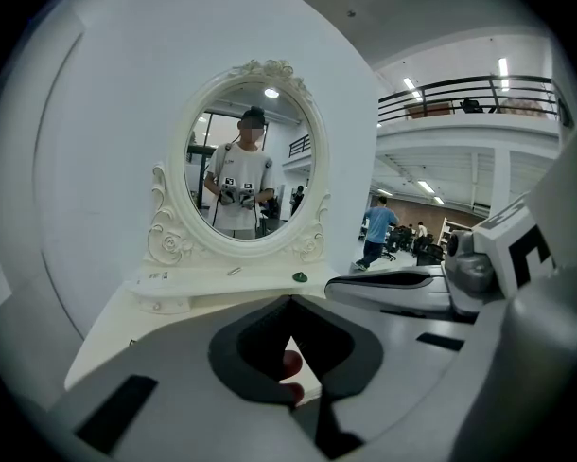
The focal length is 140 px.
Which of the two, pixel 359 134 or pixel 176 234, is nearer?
pixel 176 234

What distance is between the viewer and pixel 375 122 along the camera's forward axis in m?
0.632

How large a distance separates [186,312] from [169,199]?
344 millimetres

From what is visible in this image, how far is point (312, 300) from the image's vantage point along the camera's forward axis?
9.7 centimetres

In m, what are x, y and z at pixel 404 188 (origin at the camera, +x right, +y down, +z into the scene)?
(3.976, -1.421, 3.995)

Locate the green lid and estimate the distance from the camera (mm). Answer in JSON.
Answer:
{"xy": [300, 277], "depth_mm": 495}

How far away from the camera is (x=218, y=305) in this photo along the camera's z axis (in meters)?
0.418

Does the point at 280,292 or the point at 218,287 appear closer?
the point at 218,287

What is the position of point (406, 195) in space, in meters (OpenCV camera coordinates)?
(4.353, -1.285, 4.313)

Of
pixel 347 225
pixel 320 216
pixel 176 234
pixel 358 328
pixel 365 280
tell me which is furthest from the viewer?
pixel 347 225

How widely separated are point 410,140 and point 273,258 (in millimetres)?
2905

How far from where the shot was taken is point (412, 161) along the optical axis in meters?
2.579

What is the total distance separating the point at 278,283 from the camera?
0.458 meters

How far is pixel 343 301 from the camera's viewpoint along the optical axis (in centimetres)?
10.4

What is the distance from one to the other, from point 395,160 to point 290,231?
3.982 meters

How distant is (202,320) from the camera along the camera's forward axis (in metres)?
0.066

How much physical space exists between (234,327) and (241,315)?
12 mm

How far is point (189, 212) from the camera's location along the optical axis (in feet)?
1.221
